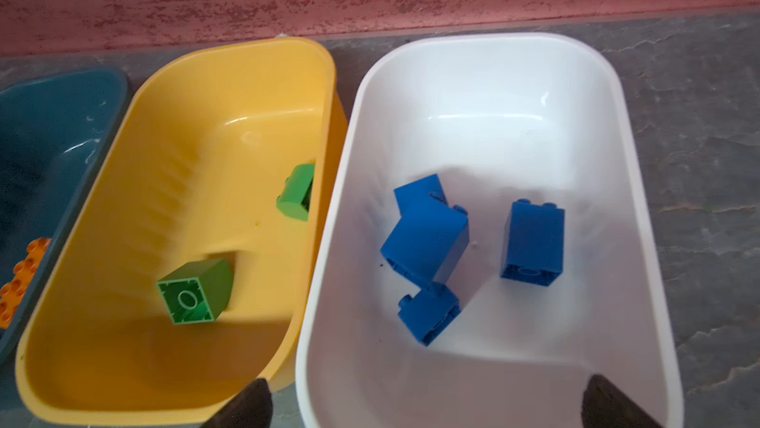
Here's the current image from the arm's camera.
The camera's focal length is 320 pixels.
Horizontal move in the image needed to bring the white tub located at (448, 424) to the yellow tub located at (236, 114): left.
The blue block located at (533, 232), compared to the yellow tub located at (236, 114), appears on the right side in the image.
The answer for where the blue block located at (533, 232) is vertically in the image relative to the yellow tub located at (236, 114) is down.
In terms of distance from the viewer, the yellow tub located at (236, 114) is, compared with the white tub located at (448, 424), farther.
